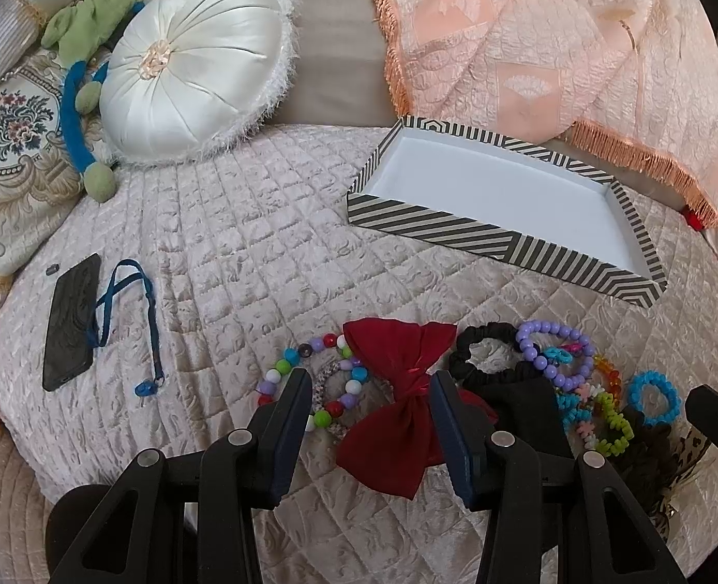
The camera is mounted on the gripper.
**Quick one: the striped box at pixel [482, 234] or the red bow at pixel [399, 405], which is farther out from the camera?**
striped box

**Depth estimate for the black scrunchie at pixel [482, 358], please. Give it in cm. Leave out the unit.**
20.6

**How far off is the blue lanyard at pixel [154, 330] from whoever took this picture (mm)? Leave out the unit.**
210

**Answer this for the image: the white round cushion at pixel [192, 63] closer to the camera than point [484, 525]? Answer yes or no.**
no

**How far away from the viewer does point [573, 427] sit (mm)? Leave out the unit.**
163

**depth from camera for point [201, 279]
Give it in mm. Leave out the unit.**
258

